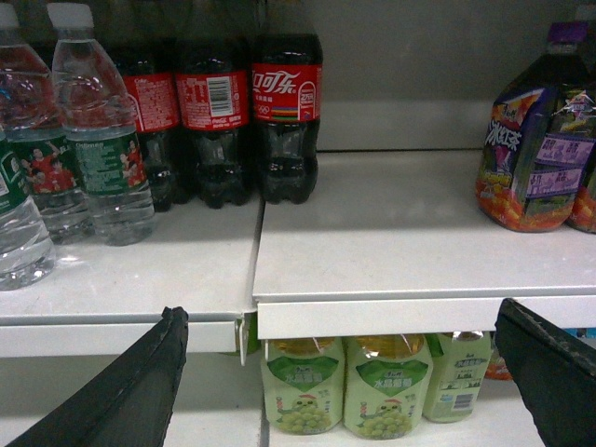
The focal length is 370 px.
[request] On the horizontal interval spanning the centers of the green label at (113,168) and the red label at (286,90), which end, left or right, is the red label at (286,90) at?
[reply] Right
[request] Scanning upward from the bottom edge of the image, which of the red label at (286,90) or the green label at (113,168) do you hit last?
[reply] The red label
[request] Imagine a barrier running down the left edge of the frame. Which would be nearer to it sideways, the red label at (286,90) or the green label at (113,168)?
[reply] The green label
